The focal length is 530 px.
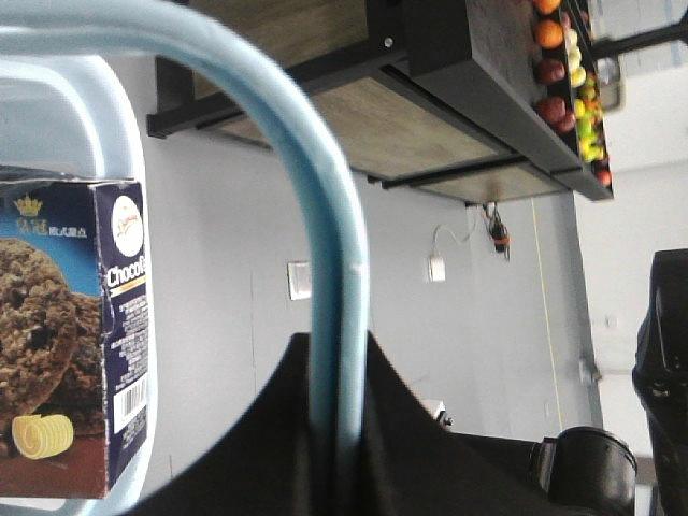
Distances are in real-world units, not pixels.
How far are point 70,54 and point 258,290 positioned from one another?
1.371 m

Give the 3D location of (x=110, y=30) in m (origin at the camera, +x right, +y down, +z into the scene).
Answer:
(-0.033, -0.031, 0.080)

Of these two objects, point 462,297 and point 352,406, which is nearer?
point 352,406

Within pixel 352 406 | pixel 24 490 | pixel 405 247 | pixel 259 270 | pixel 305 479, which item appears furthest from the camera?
pixel 405 247

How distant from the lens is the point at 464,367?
275.1cm

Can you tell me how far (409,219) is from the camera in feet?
7.774

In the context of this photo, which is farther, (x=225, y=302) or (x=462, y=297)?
(x=462, y=297)

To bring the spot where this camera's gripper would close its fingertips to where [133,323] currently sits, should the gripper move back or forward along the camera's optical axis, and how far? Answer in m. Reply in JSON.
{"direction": "forward", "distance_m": 0.113}

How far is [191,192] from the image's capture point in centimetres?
129.5

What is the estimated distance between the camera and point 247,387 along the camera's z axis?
137.4 cm

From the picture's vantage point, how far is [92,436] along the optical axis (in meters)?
0.216

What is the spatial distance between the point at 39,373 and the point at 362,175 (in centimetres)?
185.2

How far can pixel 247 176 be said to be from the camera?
1.477 meters

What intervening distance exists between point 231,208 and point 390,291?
929 millimetres

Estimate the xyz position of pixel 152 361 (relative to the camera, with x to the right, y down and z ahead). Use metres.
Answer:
(-0.087, 0.061, 0.257)

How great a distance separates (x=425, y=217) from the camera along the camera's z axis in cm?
254.4

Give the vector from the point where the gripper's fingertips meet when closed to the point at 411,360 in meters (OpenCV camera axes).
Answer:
(0.328, 0.496, 2.090)

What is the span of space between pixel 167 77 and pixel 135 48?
1262 millimetres

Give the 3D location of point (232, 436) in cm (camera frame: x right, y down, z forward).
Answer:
(-1.4, 2.9, 7.7)

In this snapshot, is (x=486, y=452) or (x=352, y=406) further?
(x=486, y=452)

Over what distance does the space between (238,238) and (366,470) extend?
1.373 m

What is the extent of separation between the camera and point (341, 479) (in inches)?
3.70

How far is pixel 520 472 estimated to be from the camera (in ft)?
1.799

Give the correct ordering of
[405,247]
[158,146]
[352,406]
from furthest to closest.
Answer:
[405,247] → [158,146] → [352,406]

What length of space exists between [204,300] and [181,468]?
37.1cm

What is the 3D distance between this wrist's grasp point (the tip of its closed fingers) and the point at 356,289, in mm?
41

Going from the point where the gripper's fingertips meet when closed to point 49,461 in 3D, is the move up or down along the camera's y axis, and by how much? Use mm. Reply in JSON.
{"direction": "down", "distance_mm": 62}
